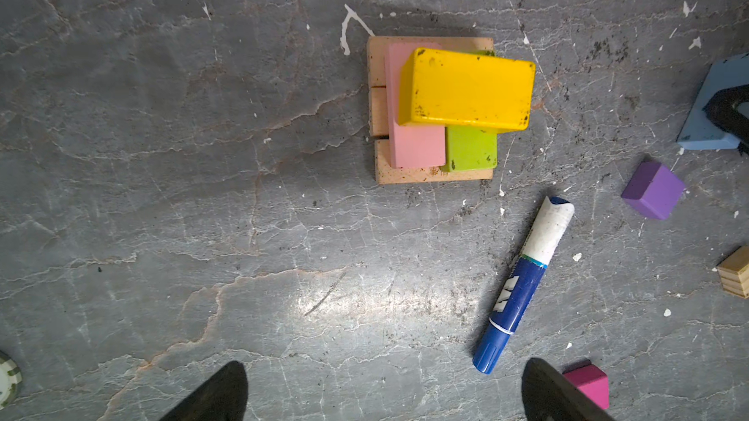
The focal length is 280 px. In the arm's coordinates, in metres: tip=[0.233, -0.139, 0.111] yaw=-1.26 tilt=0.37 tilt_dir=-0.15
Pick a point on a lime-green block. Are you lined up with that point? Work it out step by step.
Lime-green block: at (471, 151)
Spot straight below the gripper: (357, 275)
Error right in the picture ≈ 0.063 m
Error up in the picture ≈ 0.076 m
Picture right, in the arm's axes = (cos(yaw), sin(yaw)) = (cos(-1.26), sin(-1.26)) = (0.306, -0.952)
Picture up, in the arm's axes = (-sin(yaw), cos(yaw)) = (0.952, 0.306)
Move = error right · picture right + error up · picture up = 0.063 · (0.306, -0.952) + 0.076 · (0.952, 0.306) = (0.092, -0.037) m
Goal = tip + move = (0.233, -0.139) + (0.092, -0.037) = (0.325, -0.176) m
Distance to move = √(0.092² + (-0.037)²) = 0.099 m
Lined up (within 0.02 m)? 0.099 ≥ 0.02, so no
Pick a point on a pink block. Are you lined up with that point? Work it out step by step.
Pink block: at (418, 142)
Spot straight below the gripper: (357, 275)
Error right in the picture ≈ 0.032 m
Error up in the picture ≈ 0.080 m
Picture right, in the arm's axes = (cos(yaw), sin(yaw)) = (cos(-1.26), sin(-1.26)) = (0.306, -0.952)
Picture up, in the arm's axes = (-sin(yaw), cos(yaw)) = (0.952, 0.306)
Move = error right · picture right + error up · picture up = 0.032 · (0.306, -0.952) + 0.080 · (0.952, 0.306) = (0.086, -0.006) m
Goal = tip + move = (0.233, -0.139) + (0.086, -0.006) = (0.319, -0.145) m
Distance to move = √(0.086² + (-0.006)²) = 0.086 m
Lined up (within 0.02 m)? 0.086 ≥ 0.02, so no
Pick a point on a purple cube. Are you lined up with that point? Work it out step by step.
Purple cube: at (652, 193)
Spot straight below the gripper: (357, 275)
Error right in the picture ≈ 0.214 m
Error up in the picture ≈ 0.051 m
Picture right, in the arm's axes = (cos(yaw), sin(yaw)) = (cos(-1.26), sin(-1.26)) = (0.306, -0.952)
Picture up, in the arm's axes = (-sin(yaw), cos(yaw)) = (0.952, 0.306)
Move = error right · picture right + error up · picture up = 0.214 · (0.306, -0.952) + 0.051 · (0.952, 0.306) = (0.114, -0.188) m
Goal = tip + move = (0.233, -0.139) + (0.114, -0.188) = (0.347, -0.327) m
Distance to move = √(0.114² + (-0.188)²) = 0.220 m
Lined up (within 0.02 m)? 0.220 ≥ 0.02, so no
